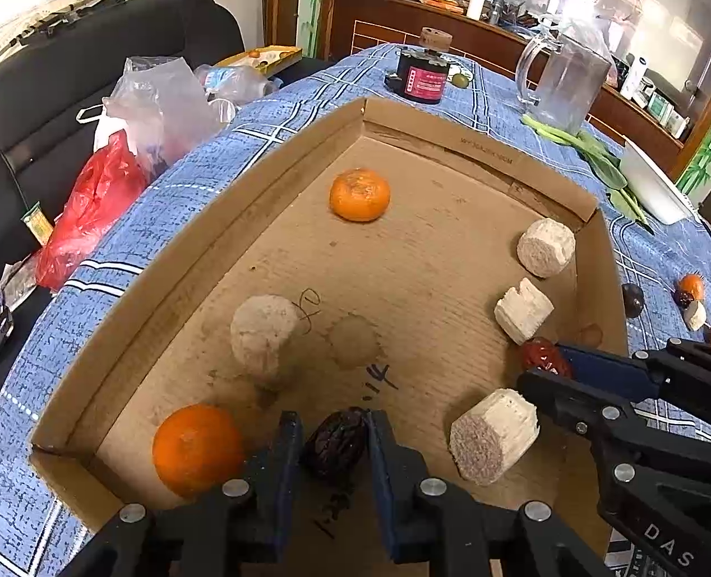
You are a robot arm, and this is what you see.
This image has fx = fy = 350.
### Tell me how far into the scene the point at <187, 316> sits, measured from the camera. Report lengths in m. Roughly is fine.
0.14 m

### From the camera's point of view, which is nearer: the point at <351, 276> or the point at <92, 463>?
the point at <92, 463>

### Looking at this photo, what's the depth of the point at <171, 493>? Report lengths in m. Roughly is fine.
0.10 m

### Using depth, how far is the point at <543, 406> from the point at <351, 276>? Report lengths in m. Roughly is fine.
0.11 m

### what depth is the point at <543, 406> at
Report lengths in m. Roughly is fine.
0.12 m

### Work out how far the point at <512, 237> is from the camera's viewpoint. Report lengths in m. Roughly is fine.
0.22 m

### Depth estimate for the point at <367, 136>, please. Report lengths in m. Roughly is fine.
0.27 m

